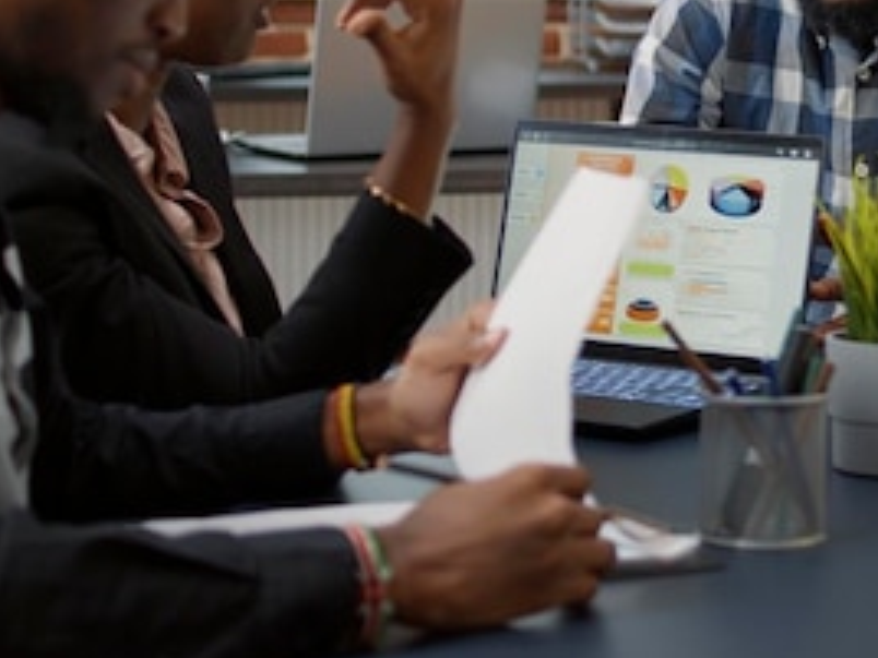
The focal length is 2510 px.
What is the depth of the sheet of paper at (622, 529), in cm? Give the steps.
Opposite edges: (143, 522), (703, 557)
Physical span ≈ 37.2 cm
Span in pixels = √((703 - 143)² + (557 - 522)²) = 561 px
Distance = focal length · physical span / span in pixels = 2510 · 37.2 / 561 = 166.4 cm
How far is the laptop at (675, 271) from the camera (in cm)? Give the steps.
Opposite edges: (492, 281), (809, 281)
Physical span ≈ 28.0 cm
Span in pixels = 809 - 492 = 317 px
Distance = focal length · physical span / span in pixels = 2510 · 28.0 / 317 = 221.7 cm
